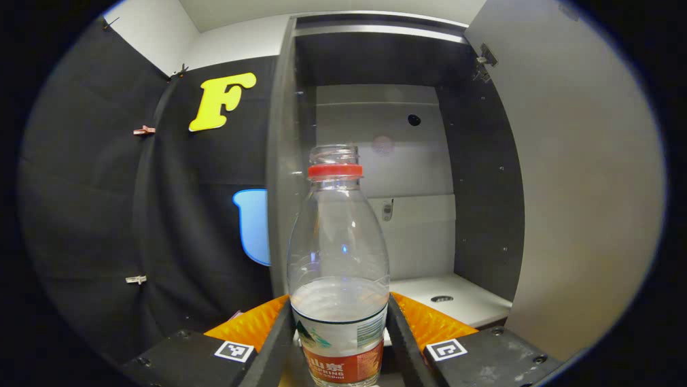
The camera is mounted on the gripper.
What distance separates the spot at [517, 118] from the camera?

About 251 millimeters.

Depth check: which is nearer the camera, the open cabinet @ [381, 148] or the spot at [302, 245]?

The spot at [302, 245], I think.

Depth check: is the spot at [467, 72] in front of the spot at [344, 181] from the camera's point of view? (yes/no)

no

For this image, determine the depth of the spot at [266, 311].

About 107 millimeters from the camera.

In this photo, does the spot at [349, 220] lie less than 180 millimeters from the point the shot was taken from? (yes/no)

yes

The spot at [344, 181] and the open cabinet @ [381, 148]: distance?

~487 millimeters

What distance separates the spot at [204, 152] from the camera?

Maybe 738 millimeters.

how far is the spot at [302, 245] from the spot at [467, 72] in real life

I'd say 534 millimeters.

